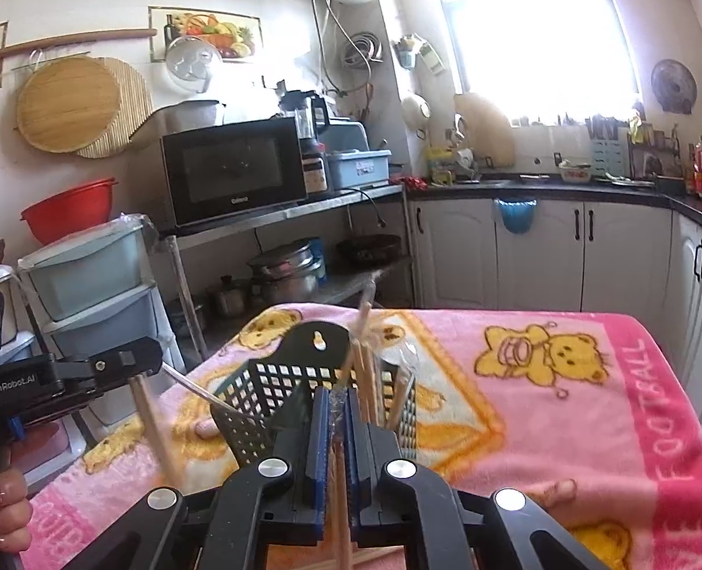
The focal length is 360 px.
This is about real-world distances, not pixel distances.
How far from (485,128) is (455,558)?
82.35 inches

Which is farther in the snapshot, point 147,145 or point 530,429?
point 147,145

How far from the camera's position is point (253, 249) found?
4.713 feet

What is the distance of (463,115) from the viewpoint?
1.798 metres

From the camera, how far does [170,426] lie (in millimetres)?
426

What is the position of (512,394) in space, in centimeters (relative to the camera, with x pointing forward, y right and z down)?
(39.8, 20.5, 13.4)

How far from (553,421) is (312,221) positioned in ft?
4.921

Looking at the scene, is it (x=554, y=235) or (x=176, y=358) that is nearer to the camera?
(x=176, y=358)

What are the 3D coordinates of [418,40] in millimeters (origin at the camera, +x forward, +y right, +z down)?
(1703, 410, -1457)

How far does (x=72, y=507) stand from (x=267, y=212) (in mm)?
916

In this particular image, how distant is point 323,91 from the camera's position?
1.699 meters

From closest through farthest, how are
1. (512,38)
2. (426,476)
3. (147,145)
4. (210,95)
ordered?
(426,476) < (147,145) < (210,95) < (512,38)

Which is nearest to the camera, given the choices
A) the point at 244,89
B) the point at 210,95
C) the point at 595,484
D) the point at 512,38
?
the point at 595,484

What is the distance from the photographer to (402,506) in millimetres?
68

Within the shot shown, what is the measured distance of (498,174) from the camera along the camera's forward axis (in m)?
1.796

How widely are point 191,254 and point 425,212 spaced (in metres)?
1.059

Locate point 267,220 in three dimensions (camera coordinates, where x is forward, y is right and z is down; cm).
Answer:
(102.1, -24.5, -19.3)

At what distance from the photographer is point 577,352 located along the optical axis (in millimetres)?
453

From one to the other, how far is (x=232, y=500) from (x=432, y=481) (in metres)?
0.045

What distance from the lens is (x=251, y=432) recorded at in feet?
0.930

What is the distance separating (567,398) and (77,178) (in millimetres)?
1318

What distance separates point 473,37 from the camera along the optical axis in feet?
5.632

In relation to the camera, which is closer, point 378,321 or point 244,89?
point 378,321
